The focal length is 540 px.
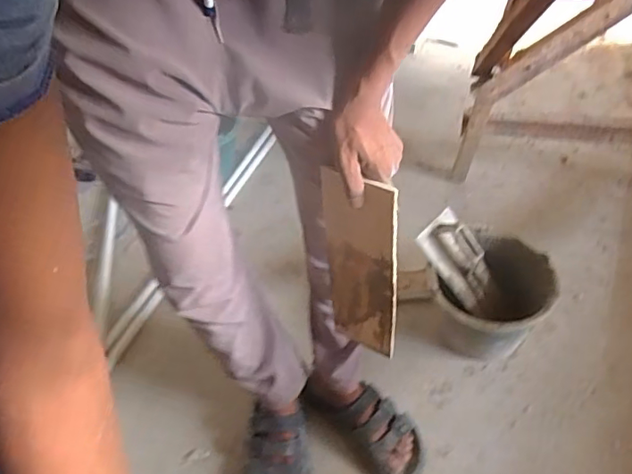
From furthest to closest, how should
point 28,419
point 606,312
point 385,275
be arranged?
point 606,312 → point 385,275 → point 28,419

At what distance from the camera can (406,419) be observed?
956 millimetres

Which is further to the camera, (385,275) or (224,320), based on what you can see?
(224,320)

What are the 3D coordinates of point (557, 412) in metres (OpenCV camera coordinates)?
(0.457, 0.332, 0.969)

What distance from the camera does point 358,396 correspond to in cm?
95.0

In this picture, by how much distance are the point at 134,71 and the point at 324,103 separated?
18.9 cm

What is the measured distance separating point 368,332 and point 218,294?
22.2cm

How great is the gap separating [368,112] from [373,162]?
0.179 feet

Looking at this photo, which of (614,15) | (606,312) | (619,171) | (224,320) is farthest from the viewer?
(619,171)

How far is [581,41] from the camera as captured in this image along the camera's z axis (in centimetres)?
105.7

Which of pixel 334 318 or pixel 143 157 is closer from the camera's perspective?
pixel 143 157

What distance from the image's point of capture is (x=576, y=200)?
141.6 centimetres

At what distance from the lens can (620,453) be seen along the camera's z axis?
0.907 meters

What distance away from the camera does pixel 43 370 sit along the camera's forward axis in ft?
1.050

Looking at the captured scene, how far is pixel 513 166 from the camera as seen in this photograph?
1.512 metres

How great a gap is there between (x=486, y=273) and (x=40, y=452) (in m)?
0.908

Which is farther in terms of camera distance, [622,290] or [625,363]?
[622,290]

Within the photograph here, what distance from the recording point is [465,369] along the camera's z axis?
3.420 feet

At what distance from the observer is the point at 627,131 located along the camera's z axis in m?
1.284

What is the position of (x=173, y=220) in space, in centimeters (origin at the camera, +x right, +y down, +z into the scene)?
(-14.9, -1.7, 58.1)

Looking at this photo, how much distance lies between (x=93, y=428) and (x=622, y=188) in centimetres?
144.3

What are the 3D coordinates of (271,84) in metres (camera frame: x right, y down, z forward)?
(-0.045, -0.161, 0.575)

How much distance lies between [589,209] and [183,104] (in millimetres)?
1206
